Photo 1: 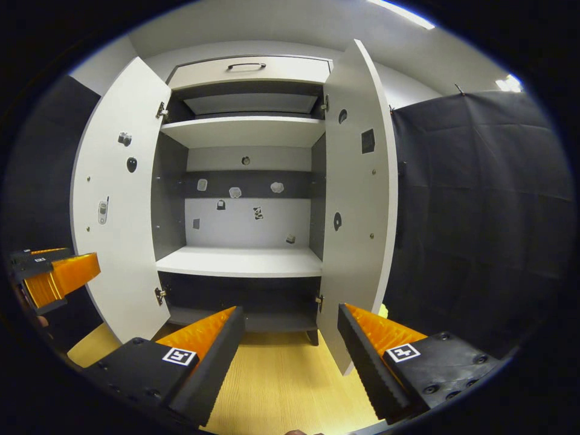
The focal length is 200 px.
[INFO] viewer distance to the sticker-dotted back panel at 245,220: 70 centimeters.
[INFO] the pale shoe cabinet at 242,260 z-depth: 53 centimeters.
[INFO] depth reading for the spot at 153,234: 44 centimeters.
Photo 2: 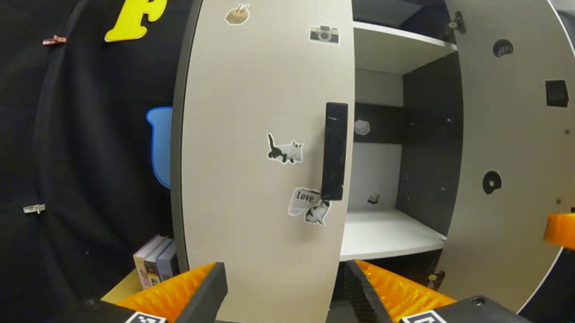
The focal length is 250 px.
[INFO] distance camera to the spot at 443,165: 46 centimeters.
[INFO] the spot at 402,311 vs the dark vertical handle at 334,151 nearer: The spot at 402,311.
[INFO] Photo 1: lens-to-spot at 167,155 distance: 51 centimeters.
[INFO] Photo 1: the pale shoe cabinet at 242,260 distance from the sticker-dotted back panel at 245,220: 21 centimeters.
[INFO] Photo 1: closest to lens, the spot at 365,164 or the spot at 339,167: The spot at 365,164.
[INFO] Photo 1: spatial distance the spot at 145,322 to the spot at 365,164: 59 centimeters.
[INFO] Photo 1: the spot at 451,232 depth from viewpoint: 73 centimeters.
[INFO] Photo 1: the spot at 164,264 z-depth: 44 centimeters.
